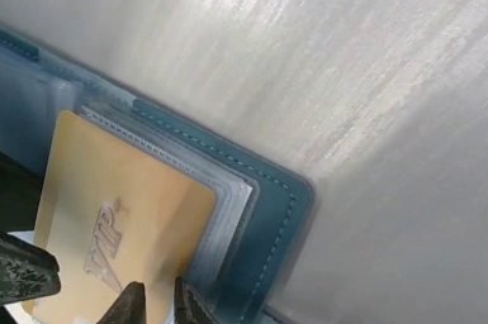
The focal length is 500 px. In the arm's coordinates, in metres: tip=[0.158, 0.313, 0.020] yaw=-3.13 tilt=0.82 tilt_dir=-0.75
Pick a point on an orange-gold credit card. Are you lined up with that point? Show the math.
Orange-gold credit card: pixel (123, 219)
Going straight down, the gripper lands at: (164, 289)
Offset right in the picture ≈ -0.015 m
Offset up in the picture ≈ 0.019 m
Picture right, in the arm's axes = (cos(yaw), sin(yaw)) = (cos(-3.13), sin(-3.13)) = (-1.000, -0.012)
Picture up, in the arm's axes = (-sin(yaw), cos(yaw)) = (0.012, -1.000)
Move = offset right × picture right + offset up × picture up = -0.015 × (-1.000, -0.012) + 0.019 × (0.012, -1.000) = (0.015, -0.019) m
New position = tip + move = (0.158, 0.313) + (0.015, -0.019) = (0.173, 0.294) m
Distance to move = √(0.015² + (-0.019)²) = 0.024 m
Lined up (within 0.02 m)? 0.024 ≥ 0.02, so no
